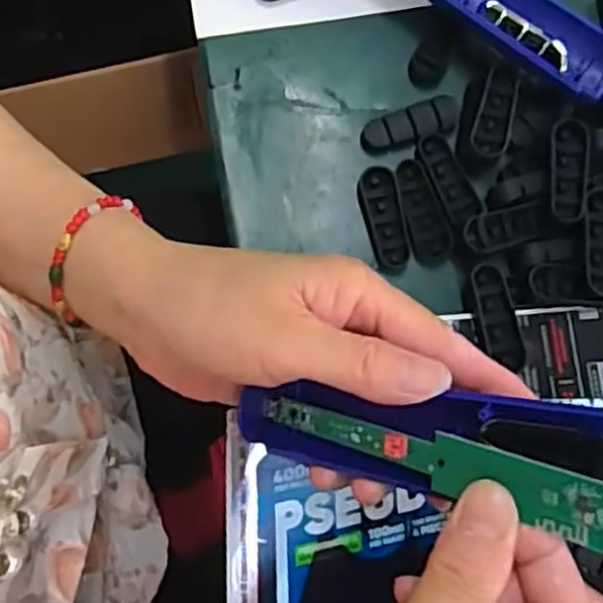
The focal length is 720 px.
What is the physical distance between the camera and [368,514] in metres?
0.316

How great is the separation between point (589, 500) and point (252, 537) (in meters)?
0.145

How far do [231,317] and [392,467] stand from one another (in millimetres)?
76

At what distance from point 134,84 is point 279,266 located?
2.188ft

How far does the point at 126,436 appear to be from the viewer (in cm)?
41.1

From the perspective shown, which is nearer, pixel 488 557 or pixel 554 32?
pixel 488 557

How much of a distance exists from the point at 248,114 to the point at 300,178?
42 mm

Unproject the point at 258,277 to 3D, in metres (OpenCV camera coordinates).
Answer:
(-0.016, -0.010, 0.254)

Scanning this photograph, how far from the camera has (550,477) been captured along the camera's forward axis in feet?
0.736

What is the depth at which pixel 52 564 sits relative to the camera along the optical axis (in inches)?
12.10

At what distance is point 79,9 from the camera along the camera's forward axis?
3.480ft

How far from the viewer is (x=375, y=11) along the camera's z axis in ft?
1.164

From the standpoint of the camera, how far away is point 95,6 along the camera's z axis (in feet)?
3.476

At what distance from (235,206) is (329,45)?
3.83 inches

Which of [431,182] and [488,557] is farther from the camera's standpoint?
[431,182]

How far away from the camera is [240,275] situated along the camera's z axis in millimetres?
254

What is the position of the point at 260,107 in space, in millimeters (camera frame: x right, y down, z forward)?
(-21, -98, 350)

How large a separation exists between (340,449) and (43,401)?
0.386ft

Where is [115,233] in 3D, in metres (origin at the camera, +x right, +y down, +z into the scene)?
(-0.072, -0.027, 0.273)

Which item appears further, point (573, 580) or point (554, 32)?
point (554, 32)

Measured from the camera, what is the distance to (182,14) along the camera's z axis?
3.541ft
